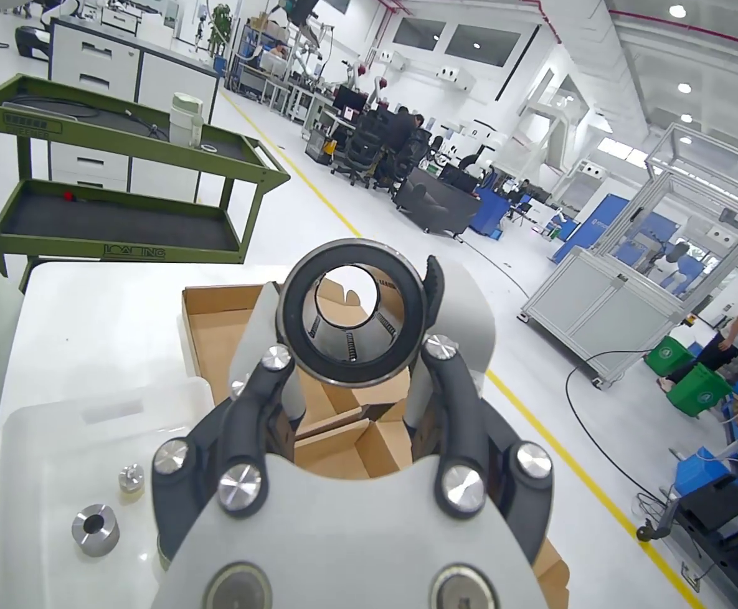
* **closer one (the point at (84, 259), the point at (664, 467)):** the point at (84, 259)
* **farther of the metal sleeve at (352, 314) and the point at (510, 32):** the point at (510, 32)
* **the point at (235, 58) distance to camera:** 472cm
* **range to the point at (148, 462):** 38cm
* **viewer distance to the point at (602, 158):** 698cm
